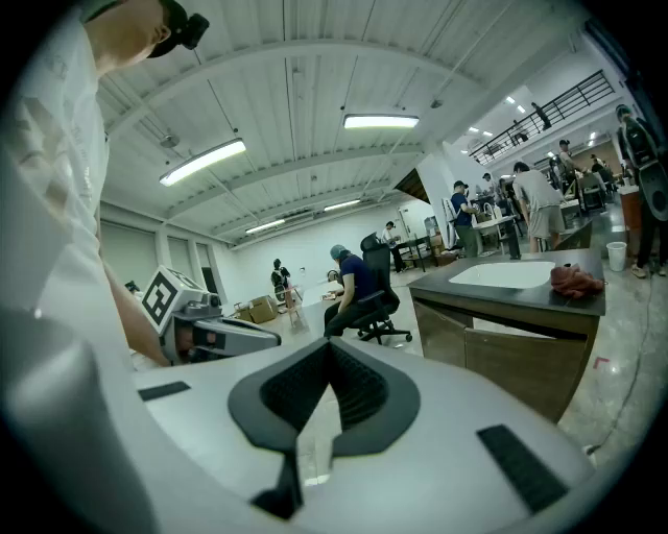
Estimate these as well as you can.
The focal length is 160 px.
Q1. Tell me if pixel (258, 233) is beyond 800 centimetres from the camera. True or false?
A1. false

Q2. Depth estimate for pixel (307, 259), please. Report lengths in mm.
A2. Looks like 4598 millimetres.

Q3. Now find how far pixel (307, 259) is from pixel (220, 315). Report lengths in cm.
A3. Approximately 442.6 centimetres.

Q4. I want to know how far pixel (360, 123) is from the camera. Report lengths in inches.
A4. Somewhere near 66.2 inches.

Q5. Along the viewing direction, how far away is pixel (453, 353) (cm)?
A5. Approximately 55.7 centimetres.

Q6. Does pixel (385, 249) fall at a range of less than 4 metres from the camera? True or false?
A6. true

